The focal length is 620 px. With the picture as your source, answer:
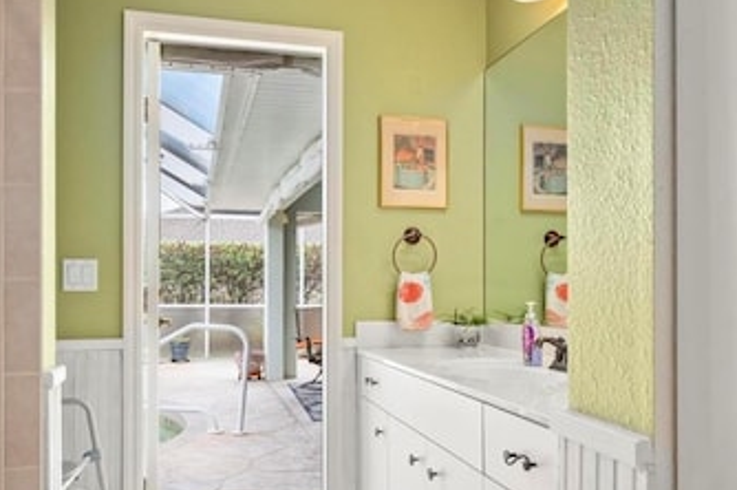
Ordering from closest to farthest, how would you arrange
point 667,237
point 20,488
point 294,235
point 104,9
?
point 667,237 → point 20,488 → point 104,9 → point 294,235

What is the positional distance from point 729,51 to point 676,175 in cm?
17

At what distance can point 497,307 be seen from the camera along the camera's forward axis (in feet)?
8.72

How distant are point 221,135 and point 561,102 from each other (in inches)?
145

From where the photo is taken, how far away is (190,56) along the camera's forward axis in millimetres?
2769

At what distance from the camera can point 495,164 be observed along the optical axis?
8.83ft

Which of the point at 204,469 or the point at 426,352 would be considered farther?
the point at 204,469

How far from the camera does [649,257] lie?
3.00 feet

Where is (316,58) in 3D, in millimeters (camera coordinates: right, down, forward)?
(-235, -812, 2783)

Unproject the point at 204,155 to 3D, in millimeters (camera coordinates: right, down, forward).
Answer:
(-1809, -961, 6767)

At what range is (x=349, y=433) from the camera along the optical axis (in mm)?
2563

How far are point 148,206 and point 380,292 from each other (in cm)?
101

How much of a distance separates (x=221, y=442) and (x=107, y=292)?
2600mm

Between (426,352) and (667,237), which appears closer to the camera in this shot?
(667,237)

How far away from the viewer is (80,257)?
231 centimetres

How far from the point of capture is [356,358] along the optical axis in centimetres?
258

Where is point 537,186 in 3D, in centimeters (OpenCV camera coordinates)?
(63, -21, 242)

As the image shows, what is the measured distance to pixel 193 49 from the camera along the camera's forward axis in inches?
109

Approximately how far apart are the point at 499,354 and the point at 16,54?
1938 millimetres

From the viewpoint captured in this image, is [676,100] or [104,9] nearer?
[676,100]

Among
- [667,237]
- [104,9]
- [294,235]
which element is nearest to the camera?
[667,237]

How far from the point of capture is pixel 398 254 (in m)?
2.67

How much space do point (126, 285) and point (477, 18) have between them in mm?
1878
